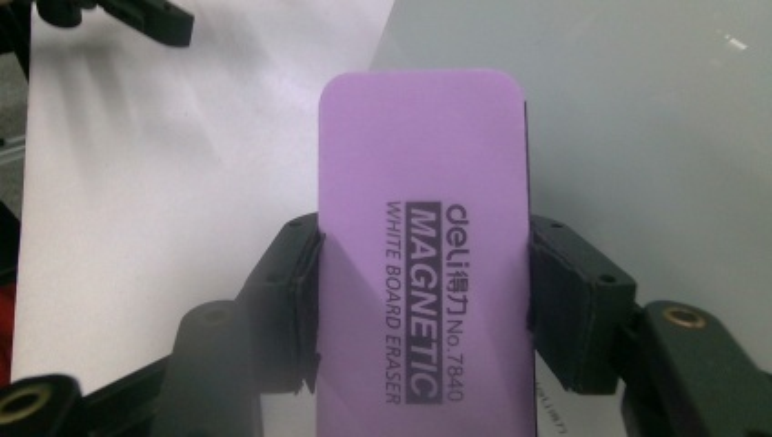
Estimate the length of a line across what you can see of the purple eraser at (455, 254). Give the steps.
Real size ~ 4.2 cm
Endpoints: (323, 254), (527, 254)
Size in the image = 527 - 323 = 204 px
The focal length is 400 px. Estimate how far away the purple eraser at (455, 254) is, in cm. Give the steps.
Depth = focal length * real size / size in the image = 400 * 4.2 / 204 = 8.2 cm
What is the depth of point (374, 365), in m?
0.079
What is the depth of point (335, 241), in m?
0.084
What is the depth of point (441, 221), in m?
0.082
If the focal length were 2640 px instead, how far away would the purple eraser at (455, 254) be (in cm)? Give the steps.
Depth = focal length * real size / size in the image = 2640 * 4.2 / 204 = 54.4 cm
